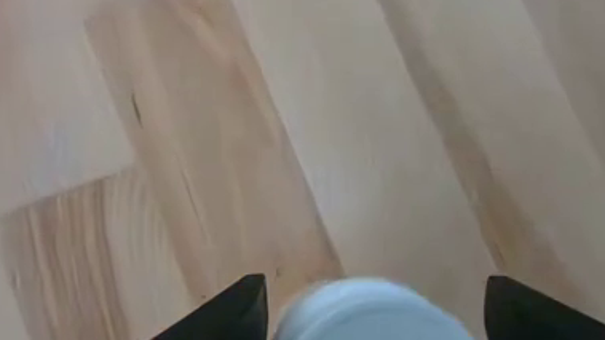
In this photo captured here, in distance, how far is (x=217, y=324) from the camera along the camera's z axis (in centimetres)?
7.9

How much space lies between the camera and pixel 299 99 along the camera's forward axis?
18.1 centimetres

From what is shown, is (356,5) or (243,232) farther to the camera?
(356,5)

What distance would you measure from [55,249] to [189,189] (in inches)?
1.81

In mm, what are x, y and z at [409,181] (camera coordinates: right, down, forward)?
(37, 4, 176)

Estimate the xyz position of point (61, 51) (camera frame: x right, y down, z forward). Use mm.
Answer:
(-80, -39, 180)

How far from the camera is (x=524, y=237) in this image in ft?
0.571

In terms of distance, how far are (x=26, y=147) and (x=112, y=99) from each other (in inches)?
1.23

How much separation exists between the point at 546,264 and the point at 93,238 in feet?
0.498

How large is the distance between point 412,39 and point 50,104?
12.6 centimetres

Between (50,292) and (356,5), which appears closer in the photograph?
(50,292)

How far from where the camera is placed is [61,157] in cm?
17.3

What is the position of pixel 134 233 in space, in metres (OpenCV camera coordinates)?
(-0.054, 0.021, 0.168)

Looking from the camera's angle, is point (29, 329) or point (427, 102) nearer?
point (29, 329)

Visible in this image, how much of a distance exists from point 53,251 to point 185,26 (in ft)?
0.284

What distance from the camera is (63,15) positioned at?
0.183 meters

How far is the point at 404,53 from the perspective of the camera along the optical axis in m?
0.187

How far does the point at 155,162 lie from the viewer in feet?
0.570

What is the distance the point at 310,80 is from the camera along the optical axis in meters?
0.182

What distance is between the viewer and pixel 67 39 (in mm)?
181

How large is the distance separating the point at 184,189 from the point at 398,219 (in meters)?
0.072
